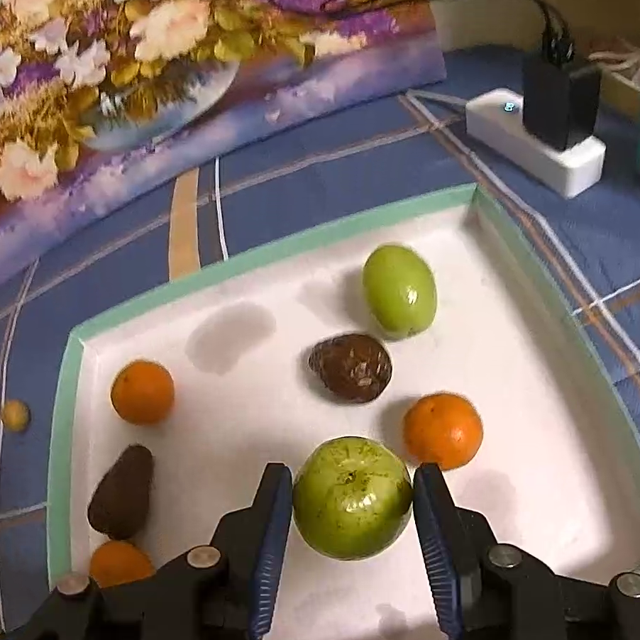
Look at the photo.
With x increasing rightward in the image, would sorting the list [the dark brown round fruit at (350,367), the flower painting] by descending x leave it unchanged? yes
If motion from the flower painting's position to the white power strip's position continued one more equal step, would it end up to the right or left of the white power strip? right
With one ping from a sonar on the camera, would it pick up the echo off the round green apple before the one off the white power strip? yes
If this photo were flipped left-to-right, on which side would the dark brown avocado appear, left or right? right
Does the dark brown avocado lie within pixel columns width / 2 to width? no
Suppose the wrist-camera picture is spun 180 degrees. Of the smaller oval green fruit at (400,291) or the round green apple, which ends up closer to the image's top? the round green apple
